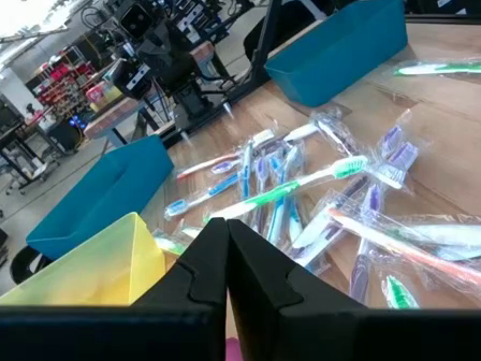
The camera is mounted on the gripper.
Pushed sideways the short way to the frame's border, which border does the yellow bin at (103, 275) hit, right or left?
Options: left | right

left

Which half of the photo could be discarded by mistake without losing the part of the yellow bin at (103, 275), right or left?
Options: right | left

right

